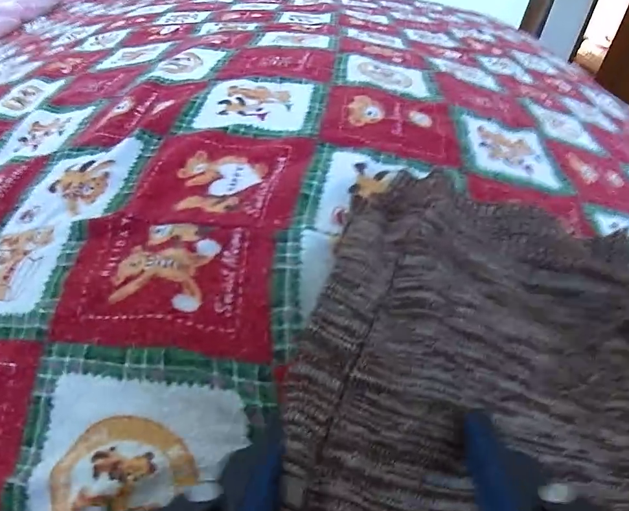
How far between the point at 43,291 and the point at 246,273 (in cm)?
9.2

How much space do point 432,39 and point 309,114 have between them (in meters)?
0.388

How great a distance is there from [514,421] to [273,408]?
3.17 inches

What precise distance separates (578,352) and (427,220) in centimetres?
8.7

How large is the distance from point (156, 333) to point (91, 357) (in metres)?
0.027

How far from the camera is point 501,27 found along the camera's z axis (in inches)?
31.92

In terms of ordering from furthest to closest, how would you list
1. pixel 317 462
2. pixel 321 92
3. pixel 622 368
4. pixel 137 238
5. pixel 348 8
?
pixel 348 8
pixel 321 92
pixel 137 238
pixel 622 368
pixel 317 462

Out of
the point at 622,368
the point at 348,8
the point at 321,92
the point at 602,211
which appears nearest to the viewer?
the point at 622,368

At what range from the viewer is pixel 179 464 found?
10.2cm

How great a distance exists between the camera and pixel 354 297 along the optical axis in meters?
0.140

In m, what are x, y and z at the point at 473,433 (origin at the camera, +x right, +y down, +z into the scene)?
(0.041, 0.047, 0.091)

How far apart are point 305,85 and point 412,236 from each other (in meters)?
0.203

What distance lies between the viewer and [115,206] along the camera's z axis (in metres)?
0.183

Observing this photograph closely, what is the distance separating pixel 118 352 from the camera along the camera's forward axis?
0.415ft

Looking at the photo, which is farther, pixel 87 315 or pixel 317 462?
pixel 87 315

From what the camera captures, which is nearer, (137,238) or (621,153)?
(137,238)

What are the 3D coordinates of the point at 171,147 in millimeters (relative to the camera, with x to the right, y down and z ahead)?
(-86, -66, 223)

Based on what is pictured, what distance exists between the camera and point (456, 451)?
0.337 ft

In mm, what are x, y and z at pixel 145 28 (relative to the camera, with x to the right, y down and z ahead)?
(-268, -350, 495)

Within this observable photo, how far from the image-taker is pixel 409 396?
0.115 meters

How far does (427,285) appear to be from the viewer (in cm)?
14.5

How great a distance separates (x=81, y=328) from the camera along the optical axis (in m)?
0.132

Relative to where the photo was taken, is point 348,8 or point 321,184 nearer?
point 321,184
